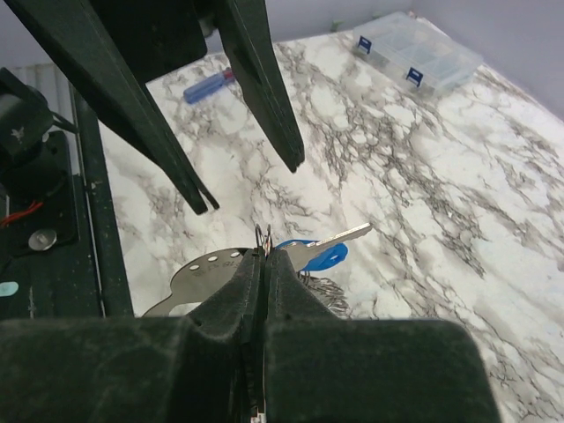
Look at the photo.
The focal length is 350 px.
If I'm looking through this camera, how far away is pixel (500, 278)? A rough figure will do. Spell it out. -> forty centimetres
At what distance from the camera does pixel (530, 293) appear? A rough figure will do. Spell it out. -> thirty-nine centimetres
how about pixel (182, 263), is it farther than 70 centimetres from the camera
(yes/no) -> no
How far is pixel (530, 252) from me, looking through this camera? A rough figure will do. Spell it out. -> forty-two centimetres
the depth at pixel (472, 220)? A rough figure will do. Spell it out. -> forty-five centimetres
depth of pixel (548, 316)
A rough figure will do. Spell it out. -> thirty-seven centimetres
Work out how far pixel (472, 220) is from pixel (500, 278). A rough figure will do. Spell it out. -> eight centimetres
